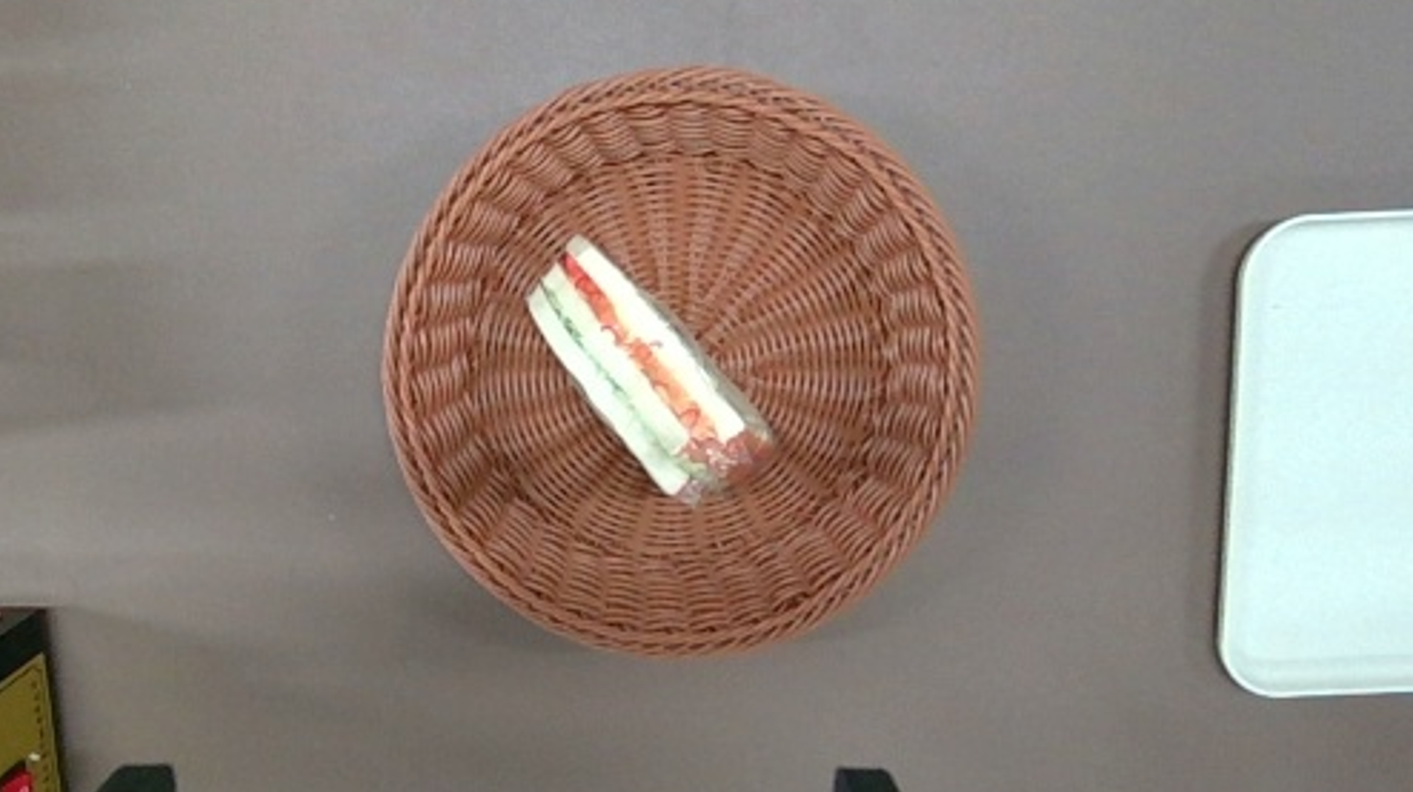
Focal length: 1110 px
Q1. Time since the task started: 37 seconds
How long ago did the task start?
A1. 37 seconds ago

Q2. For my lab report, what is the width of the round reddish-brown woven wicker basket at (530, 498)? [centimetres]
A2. I'd estimate 29.1 cm.

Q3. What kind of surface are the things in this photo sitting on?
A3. They are on a plain, flat, greyish-brown surface.

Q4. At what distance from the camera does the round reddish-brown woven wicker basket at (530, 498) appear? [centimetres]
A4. It's 60.4 cm away.

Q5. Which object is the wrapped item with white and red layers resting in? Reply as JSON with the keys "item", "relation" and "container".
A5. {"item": "wrapped sandwich", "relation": "in", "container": "round wicker basket"}

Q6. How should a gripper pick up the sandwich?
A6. Grip it gently across its narrow sides so the soft bread and filling don't get squashed.

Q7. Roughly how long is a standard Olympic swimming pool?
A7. 50 metres

